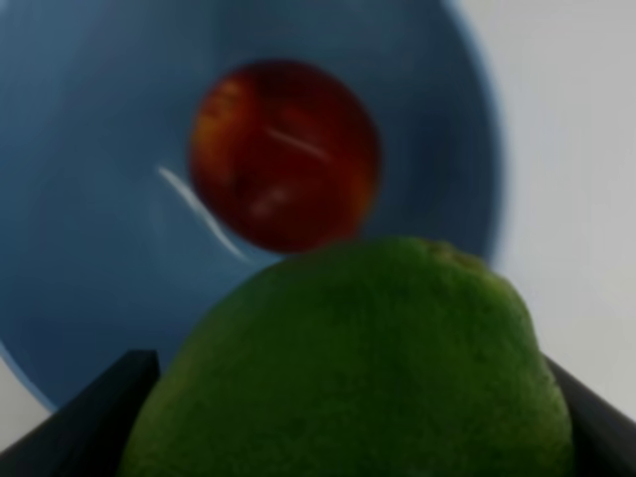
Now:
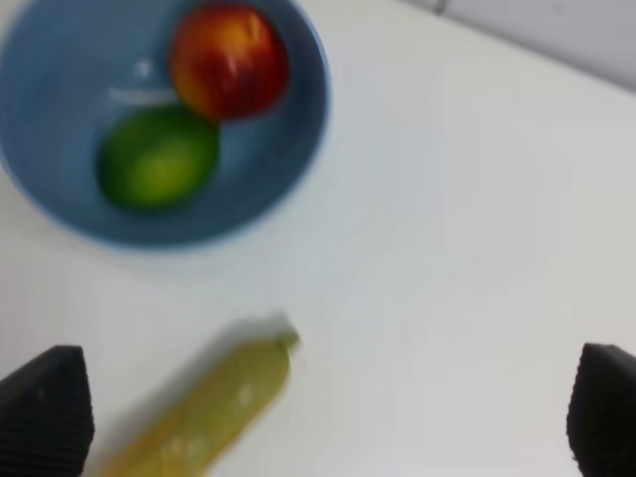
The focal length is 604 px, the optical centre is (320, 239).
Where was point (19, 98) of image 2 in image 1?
[8, 211]
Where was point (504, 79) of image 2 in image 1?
out of view
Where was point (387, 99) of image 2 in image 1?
[615, 132]
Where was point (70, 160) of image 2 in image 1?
[106, 280]
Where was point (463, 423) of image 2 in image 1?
out of view
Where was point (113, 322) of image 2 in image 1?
out of view
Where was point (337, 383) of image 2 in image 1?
out of view
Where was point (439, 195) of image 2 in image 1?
out of view
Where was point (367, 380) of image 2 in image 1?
out of view
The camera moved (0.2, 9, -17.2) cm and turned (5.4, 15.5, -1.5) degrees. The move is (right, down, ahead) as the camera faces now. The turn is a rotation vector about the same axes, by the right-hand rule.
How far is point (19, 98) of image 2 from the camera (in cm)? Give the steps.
Match in image 1: (8, 211)
Lens distortion: small
Without the rotation = (8, 211) rotated by (-5.4, -15.5, 1.5) degrees = (-239, 256)
Shift in x = -239 - 19 = -258 px
Pixels from centre = -239 - 320 = -559 px
Depth = (focal length * move right - pixels from centre * move ahead) / shift = (604 * 0.2 - (-559) * (-17.2)) / (-258) = (120.8 - 9614.8) / (-258) = -9494 / (-258) = 36.8 cm
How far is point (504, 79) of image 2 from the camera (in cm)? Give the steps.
Match in image 1: out of view, so can't triangulate
Estimated depth ~ 48.2 cm
